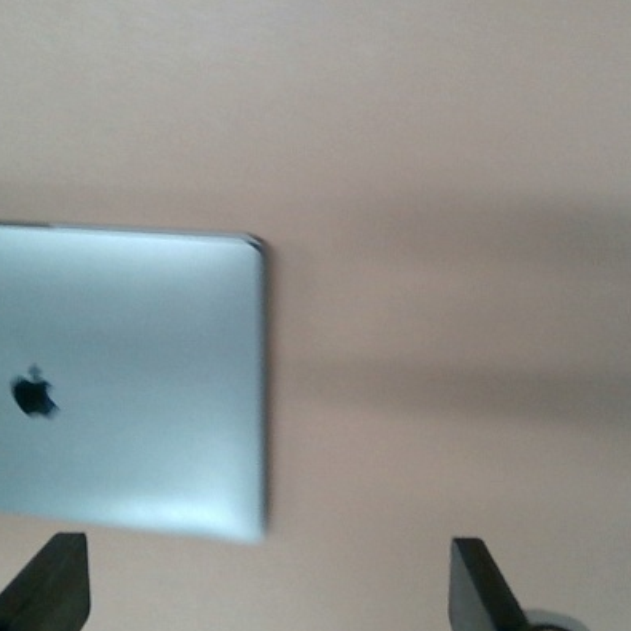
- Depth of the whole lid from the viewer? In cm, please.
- 39.7 centimeters
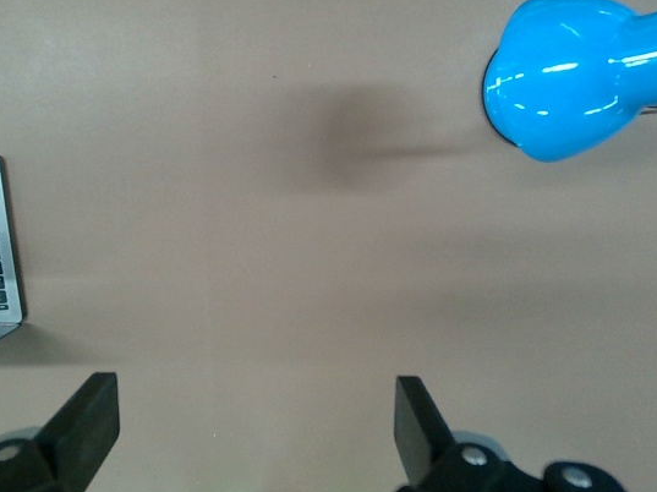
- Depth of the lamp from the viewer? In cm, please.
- 31.5 centimeters
